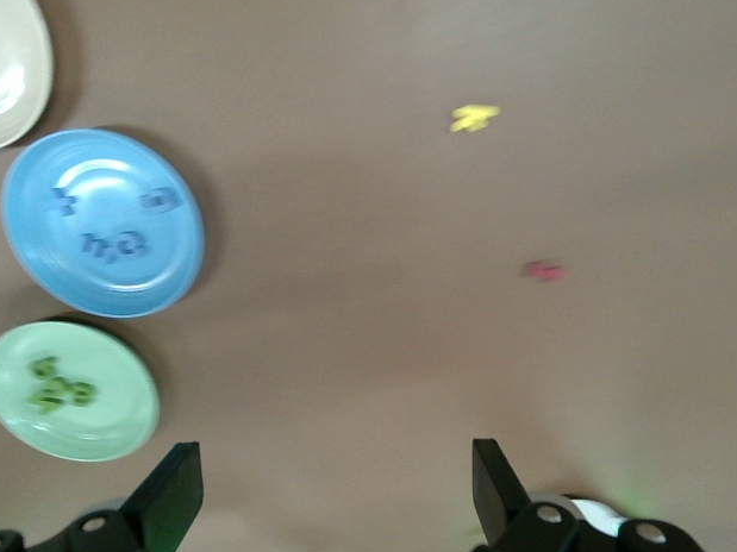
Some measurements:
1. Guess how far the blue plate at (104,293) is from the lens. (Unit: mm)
507 mm
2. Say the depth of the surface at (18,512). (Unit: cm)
65.0 cm
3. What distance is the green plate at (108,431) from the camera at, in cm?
57.7 cm
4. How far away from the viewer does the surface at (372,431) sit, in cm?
59.1 cm
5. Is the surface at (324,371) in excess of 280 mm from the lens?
Yes
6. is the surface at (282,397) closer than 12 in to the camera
No
